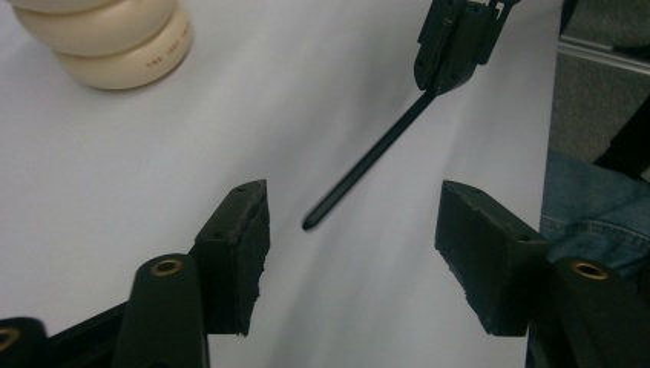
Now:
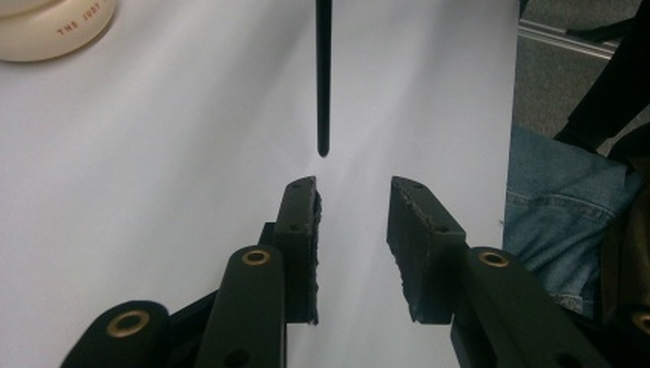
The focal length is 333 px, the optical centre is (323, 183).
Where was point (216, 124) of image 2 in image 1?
[274, 147]
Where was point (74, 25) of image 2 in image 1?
[159, 59]
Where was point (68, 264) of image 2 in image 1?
hidden
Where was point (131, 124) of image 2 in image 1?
[201, 145]
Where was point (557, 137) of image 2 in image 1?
[597, 161]
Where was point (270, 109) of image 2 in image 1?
[322, 134]
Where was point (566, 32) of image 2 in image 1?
[613, 49]
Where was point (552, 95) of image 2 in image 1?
[596, 114]
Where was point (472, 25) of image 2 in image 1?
[511, 57]
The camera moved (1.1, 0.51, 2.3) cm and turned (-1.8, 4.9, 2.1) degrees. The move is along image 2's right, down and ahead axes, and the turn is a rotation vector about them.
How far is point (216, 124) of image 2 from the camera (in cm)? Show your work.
Same point in image 1: (274, 147)
Lens distortion: small
With the camera's turn undone = (274, 147) rotated by (1.8, -4.9, -2.1) degrees = (243, 138)
Shift in x = 243 - 216 = 27 px
Pixels from centre = 243 - 323 = -80 px
Depth = (focal length * move right - pixels from centre * move ahead) / shift = (333 * 1.1 - (-80) * 2.3) / 27 = (366.3 - (-184)) / 27 = 550.3 / 27 = 20.4 cm
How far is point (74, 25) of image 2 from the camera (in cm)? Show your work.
Same point in image 1: (159, 59)
Lens distortion: small
With the camera's turn undone = (159, 59) rotated by (1.8, -4.9, -2.1) degrees = (115, 48)
Shift in x = 115 - 74 = 41 px
Pixels from centre = 115 - 323 = -208 px
Depth = (focal length * move right - pixels from centre * move ahead) / shift = (333 * 1.1 - (-208) * 2.3) / 41 = (366.3 - (-478.4)) / 41 = 844.7 / 41 = 20.6 cm
